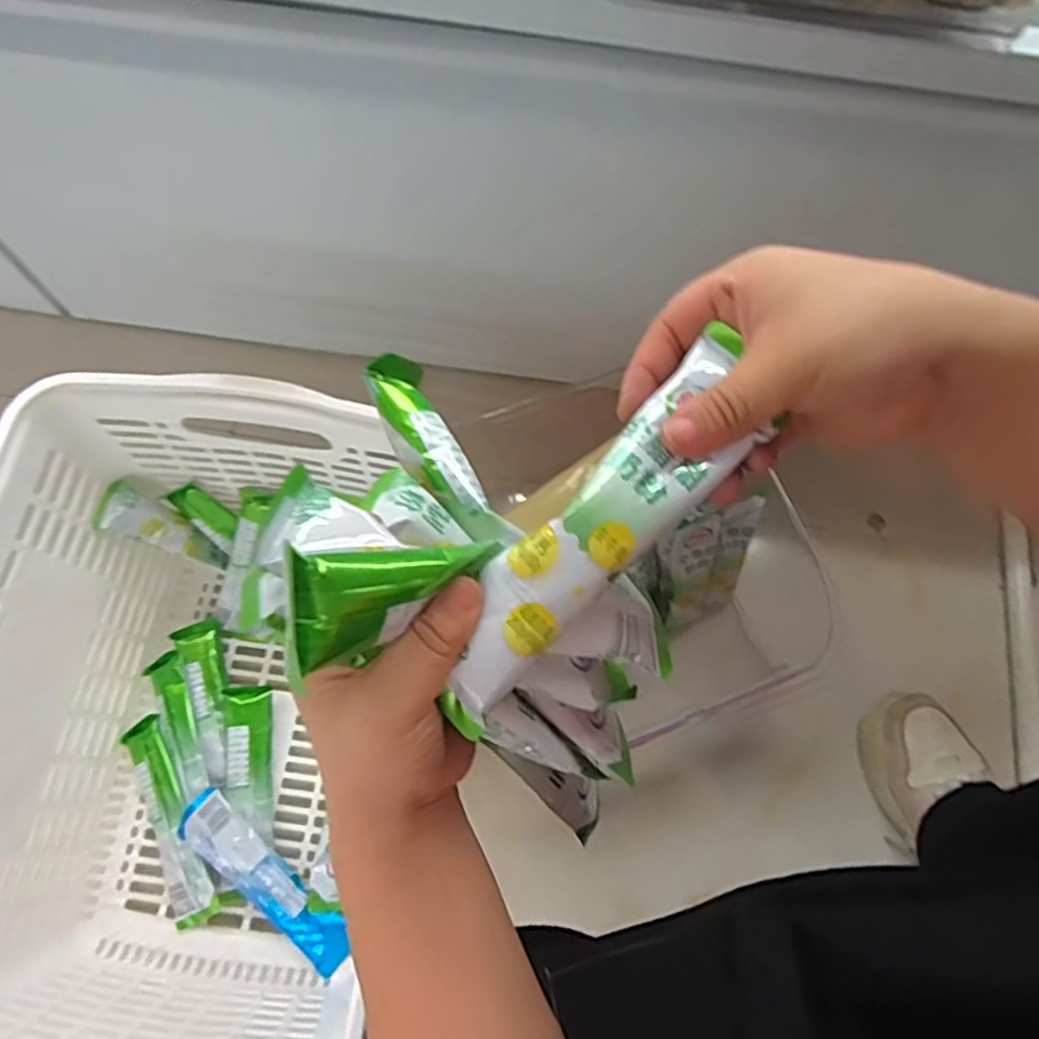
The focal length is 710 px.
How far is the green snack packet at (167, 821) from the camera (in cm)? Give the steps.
Opposite edges: (138, 721), (201, 924)
Actual span ≈ 17.4 cm
Span in the image = sqrt((201 - 138)^2 + (924 - 721)^2) = 213 px
Depth = focal length * actual span / span in the image = 710 * 17.4 / 213 = 58.0 cm
